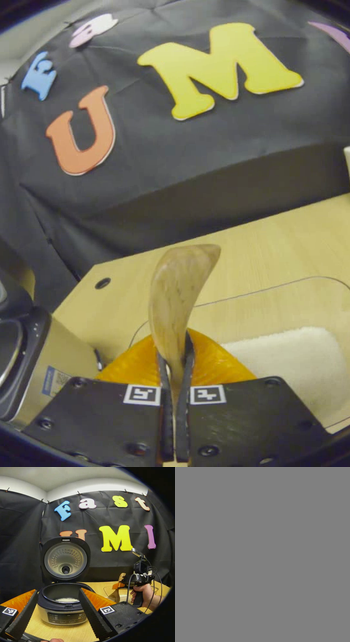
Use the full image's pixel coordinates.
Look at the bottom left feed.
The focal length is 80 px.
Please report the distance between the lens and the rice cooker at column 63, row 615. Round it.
Along the camera's viewing axis, the rice cooker at column 63, row 615 is 16cm out.
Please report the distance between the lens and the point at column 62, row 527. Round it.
Along the camera's viewing axis, the point at column 62, row 527 is 89cm out.
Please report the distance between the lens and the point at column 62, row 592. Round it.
Along the camera's viewing axis, the point at column 62, row 592 is 36cm out.
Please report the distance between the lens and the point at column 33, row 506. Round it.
Along the camera's viewing axis, the point at column 33, row 506 is 76cm out.
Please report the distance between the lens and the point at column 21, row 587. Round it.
Along the camera's viewing axis, the point at column 21, row 587 is 63cm out.
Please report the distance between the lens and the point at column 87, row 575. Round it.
Along the camera's viewing axis, the point at column 87, row 575 is 80cm out.
